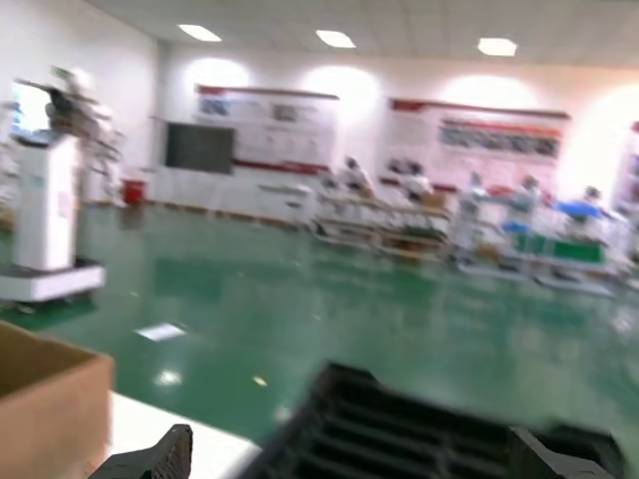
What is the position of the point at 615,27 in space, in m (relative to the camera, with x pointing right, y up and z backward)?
(3.289, 2.354, -4.888)

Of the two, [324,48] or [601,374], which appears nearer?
[601,374]

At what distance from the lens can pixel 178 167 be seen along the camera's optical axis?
23.628 feet

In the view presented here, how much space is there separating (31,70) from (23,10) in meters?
0.745

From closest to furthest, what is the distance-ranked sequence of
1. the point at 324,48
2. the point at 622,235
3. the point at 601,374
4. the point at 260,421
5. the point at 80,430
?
1. the point at 80,430
2. the point at 260,421
3. the point at 601,374
4. the point at 622,235
5. the point at 324,48

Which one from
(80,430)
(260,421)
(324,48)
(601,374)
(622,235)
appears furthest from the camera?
(324,48)

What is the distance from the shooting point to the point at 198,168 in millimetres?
7116

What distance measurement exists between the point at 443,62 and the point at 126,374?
5.921 m

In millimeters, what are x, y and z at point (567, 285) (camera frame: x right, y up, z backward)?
(3093, -573, -5467)

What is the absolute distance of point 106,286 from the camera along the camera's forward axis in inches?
142.08

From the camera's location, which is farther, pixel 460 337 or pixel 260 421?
pixel 460 337

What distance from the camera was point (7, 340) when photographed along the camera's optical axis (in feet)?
1.885

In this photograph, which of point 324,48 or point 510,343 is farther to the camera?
point 324,48

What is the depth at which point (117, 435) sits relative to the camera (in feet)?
2.070

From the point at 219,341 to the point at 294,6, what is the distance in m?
4.614

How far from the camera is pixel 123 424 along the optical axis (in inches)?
25.96

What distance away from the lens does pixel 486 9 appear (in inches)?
194.97

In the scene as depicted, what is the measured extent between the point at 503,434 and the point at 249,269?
14.131 feet

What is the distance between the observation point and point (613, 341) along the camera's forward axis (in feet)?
12.295

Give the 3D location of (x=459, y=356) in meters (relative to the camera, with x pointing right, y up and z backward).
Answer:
(0.992, -0.829, -3.105)

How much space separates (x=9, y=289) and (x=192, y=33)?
5633mm

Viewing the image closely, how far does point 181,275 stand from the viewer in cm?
418.1

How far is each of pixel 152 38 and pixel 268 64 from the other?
215.7 cm
